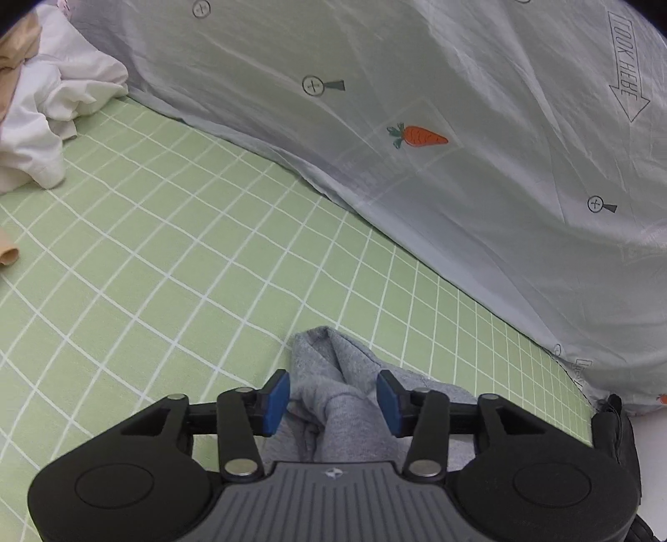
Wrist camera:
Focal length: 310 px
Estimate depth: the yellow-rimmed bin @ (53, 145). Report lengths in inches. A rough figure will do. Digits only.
Yellow-rimmed bin not found.

